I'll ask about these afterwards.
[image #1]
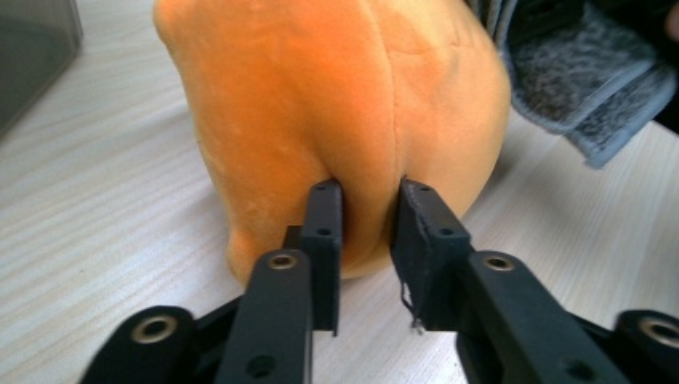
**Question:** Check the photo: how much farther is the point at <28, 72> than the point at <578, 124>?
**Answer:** 0.032 m

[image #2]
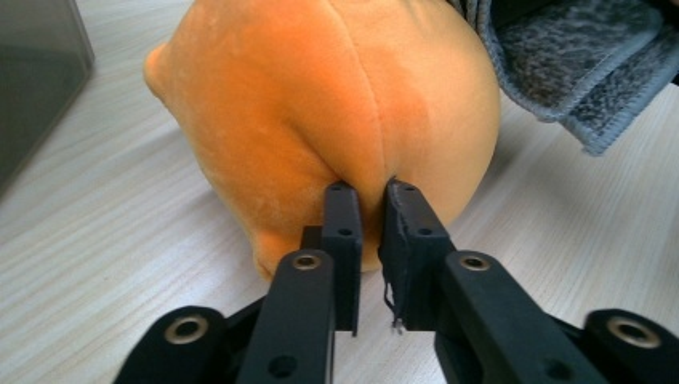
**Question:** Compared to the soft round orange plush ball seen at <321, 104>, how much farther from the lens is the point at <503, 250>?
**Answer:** 0.097 m

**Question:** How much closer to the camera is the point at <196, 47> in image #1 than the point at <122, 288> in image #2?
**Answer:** 0.050 m

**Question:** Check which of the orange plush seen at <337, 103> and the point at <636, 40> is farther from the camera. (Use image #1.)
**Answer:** The point at <636, 40>

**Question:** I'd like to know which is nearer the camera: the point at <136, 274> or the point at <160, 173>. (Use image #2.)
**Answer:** The point at <136, 274>

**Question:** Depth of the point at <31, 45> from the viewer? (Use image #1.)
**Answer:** 0.166 m

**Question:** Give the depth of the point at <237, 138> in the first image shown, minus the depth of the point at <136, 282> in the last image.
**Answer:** -0.051 m

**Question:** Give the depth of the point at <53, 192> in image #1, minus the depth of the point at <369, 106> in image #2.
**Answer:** 0.066 m

